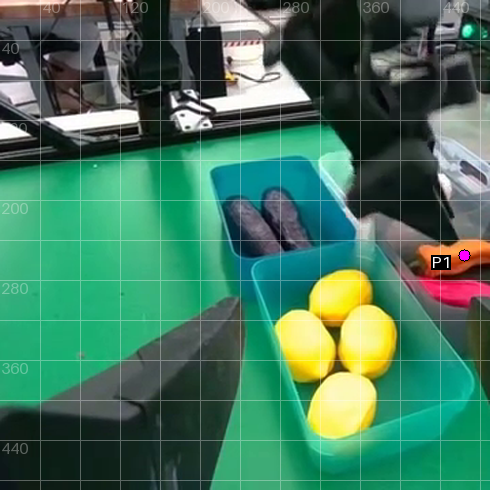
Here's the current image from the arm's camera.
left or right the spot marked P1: Right
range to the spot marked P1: 49 centimetres
